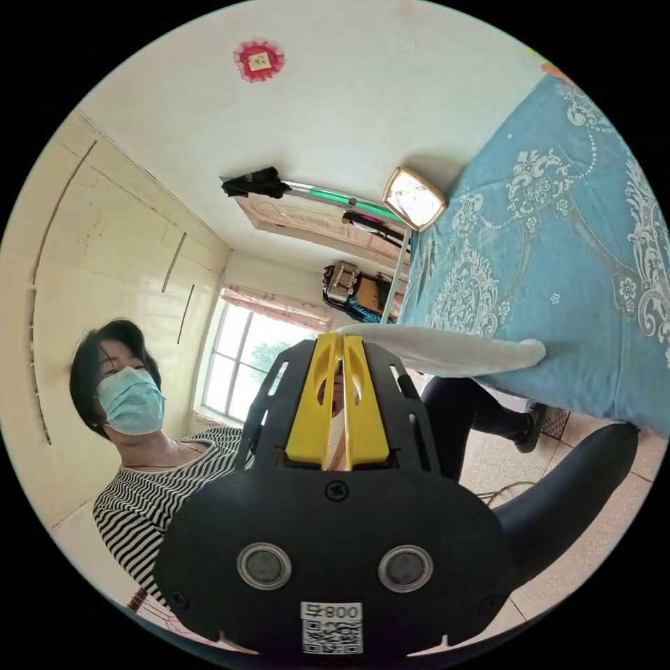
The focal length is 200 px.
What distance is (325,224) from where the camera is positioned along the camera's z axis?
7.689 feet

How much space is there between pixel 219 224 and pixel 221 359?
3361 millimetres

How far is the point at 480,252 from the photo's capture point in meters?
0.682

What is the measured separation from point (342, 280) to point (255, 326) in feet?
8.604

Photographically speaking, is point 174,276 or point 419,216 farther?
point 174,276

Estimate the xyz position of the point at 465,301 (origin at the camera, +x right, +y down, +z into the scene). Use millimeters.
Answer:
(558, -166, 743)

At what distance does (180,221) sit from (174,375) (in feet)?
10.649

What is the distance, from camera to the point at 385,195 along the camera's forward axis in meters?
1.404

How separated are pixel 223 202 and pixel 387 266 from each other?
275.4 centimetres

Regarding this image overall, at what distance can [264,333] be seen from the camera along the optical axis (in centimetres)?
462.9

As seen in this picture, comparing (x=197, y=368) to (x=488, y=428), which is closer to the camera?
(x=488, y=428)

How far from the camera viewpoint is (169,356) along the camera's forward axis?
3.225m

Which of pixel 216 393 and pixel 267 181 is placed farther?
pixel 216 393

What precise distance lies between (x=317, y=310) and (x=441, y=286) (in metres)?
3.425

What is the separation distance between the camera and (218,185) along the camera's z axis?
1776mm

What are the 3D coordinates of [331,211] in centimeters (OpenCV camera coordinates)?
(-7.7, -139.8, 187.6)

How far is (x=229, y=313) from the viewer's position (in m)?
4.656

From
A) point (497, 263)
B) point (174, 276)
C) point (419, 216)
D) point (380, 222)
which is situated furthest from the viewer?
point (174, 276)

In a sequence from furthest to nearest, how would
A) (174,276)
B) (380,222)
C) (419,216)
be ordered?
(174,276) > (380,222) > (419,216)

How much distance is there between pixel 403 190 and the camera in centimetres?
123.8

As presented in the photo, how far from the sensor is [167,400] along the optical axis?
3286 millimetres

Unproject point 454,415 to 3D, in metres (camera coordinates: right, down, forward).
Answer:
(0.399, 0.259, 0.569)

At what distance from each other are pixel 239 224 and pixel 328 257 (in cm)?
174.8
